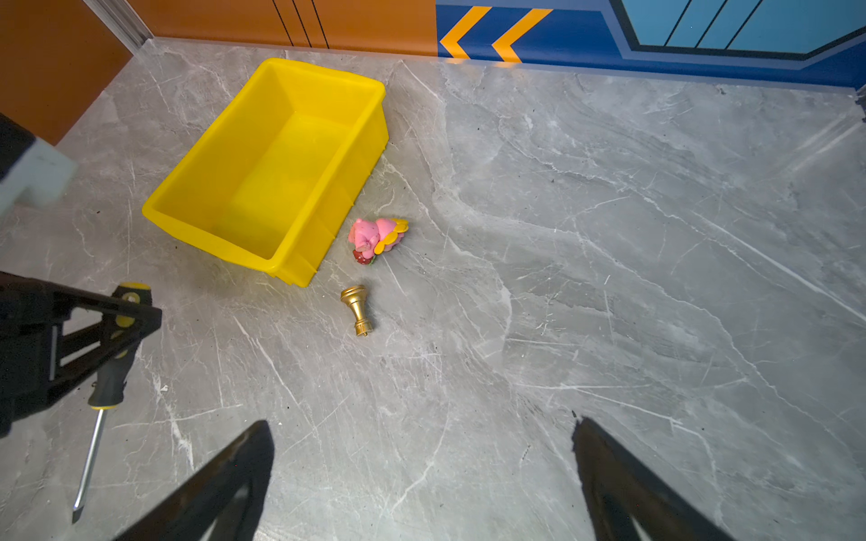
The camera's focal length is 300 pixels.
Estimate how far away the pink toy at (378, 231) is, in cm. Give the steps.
Actual size ≈ 3.6 cm
Edges: (378, 219), (378, 254)
Size in pixels = 254 - 219 = 35 px
Distance = focal length * actual size / size in pixels = 300 * 3.6 / 35 = 30.9 cm
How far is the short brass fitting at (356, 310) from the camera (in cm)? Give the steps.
Actual size ≈ 4.7 cm
Edges: (352, 286), (360, 335)
Size in pixels = sqrt((360 - 352)^2 + (335 - 286)^2) = 50 px
Distance = focal length * actual size / size in pixels = 300 * 4.7 / 50 = 28.2 cm
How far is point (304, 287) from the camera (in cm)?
34.1
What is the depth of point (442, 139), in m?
0.412
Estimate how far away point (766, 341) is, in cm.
27.7
